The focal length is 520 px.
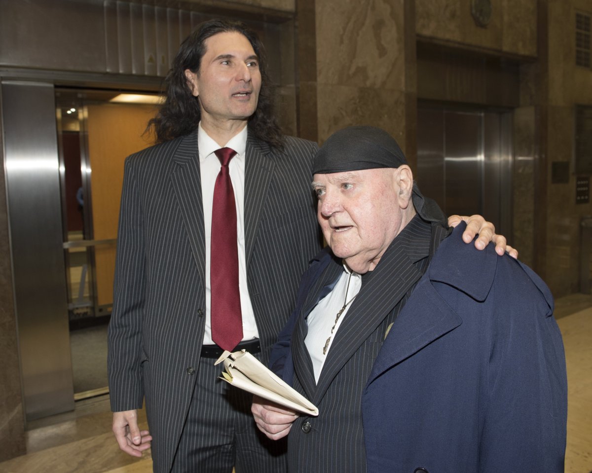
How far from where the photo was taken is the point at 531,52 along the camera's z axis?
691cm

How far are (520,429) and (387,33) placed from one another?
15.4 feet

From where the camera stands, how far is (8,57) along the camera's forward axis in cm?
356

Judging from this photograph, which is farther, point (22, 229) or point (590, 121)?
point (590, 121)

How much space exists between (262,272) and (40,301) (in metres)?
2.71

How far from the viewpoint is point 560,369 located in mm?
1323

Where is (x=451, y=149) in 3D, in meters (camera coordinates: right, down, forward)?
(1.97, -1.10, 6.64)

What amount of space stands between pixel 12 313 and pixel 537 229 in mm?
6348

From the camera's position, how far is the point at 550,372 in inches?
50.8

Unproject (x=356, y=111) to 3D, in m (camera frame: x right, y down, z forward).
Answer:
(0.58, -1.19, 4.98)

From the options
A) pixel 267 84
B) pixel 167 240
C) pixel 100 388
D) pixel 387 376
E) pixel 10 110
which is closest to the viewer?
pixel 387 376

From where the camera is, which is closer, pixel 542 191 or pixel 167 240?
pixel 167 240

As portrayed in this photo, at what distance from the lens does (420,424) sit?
4.35ft

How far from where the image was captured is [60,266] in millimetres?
4031

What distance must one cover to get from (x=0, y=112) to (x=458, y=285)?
3.40 metres

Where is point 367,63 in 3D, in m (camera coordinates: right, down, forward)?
(0.69, -1.68, 5.07)

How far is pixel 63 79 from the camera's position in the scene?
385cm

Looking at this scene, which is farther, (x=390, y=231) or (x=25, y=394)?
(x=25, y=394)

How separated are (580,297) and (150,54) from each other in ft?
21.6

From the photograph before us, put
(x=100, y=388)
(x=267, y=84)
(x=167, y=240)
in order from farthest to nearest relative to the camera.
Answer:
(x=100, y=388)
(x=267, y=84)
(x=167, y=240)

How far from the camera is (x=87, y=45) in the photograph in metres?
3.84

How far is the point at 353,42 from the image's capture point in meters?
4.93

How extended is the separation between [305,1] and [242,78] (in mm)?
2892
